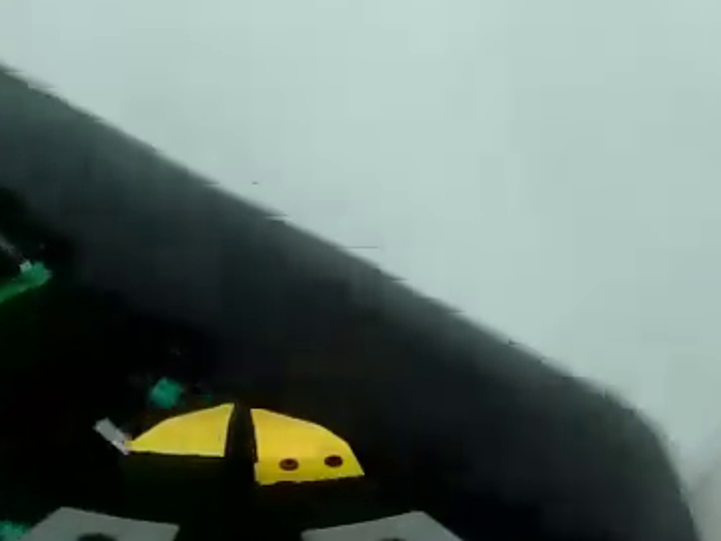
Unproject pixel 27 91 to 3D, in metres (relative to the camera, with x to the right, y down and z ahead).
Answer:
(-0.386, -0.210, 0.352)

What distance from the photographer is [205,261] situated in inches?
9.25

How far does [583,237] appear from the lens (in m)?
0.333

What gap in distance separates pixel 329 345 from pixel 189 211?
149 millimetres

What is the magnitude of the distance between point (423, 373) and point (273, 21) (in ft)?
1.013

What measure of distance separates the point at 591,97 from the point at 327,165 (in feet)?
0.789

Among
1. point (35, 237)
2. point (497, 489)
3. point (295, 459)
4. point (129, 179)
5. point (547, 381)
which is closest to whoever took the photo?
point (295, 459)

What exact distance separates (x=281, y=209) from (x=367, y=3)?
20.3 cm

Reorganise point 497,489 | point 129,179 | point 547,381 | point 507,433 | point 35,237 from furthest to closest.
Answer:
point 547,381, point 129,179, point 507,433, point 497,489, point 35,237

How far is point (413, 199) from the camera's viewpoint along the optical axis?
1.171 feet

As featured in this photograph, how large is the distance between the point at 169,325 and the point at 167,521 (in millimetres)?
116

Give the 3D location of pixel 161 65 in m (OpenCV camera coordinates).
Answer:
(-0.196, -0.210, 0.359)

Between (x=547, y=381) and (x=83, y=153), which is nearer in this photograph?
(x=83, y=153)

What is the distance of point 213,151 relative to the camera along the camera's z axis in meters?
0.382

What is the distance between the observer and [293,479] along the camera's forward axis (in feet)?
0.260

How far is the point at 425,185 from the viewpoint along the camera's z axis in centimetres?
35.0

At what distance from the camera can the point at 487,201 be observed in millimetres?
343

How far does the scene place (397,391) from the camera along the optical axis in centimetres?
21.8

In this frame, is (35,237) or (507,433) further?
(507,433)

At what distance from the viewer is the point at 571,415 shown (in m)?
0.288

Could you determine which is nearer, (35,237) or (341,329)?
(35,237)

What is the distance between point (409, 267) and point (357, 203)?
73 millimetres

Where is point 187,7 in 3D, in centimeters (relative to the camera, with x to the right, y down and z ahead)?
(-15.7, -25.8, 32.9)
